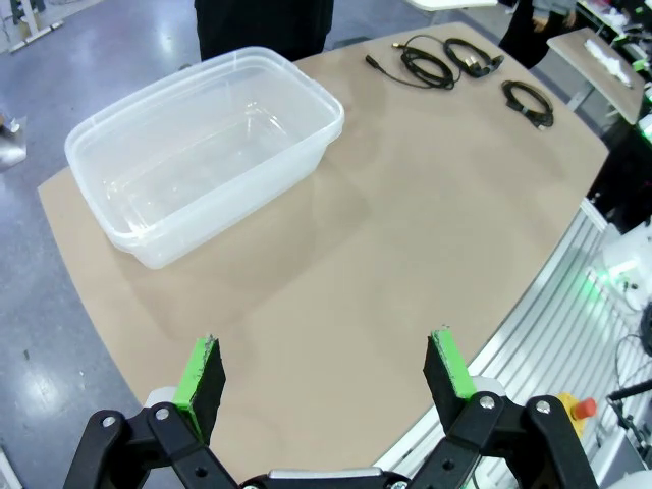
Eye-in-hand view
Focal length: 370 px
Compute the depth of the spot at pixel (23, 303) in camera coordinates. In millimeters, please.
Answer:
Approximately 1164 mm.
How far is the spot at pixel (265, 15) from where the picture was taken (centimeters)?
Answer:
Approximately 64.4 cm.
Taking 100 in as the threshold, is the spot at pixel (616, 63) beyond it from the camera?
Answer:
No.
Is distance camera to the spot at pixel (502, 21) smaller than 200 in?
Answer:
Yes.
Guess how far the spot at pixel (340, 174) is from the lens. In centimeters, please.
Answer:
Approximately 55.8 cm.
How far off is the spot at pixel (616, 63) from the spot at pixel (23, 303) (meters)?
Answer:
Approximately 2.869 m.
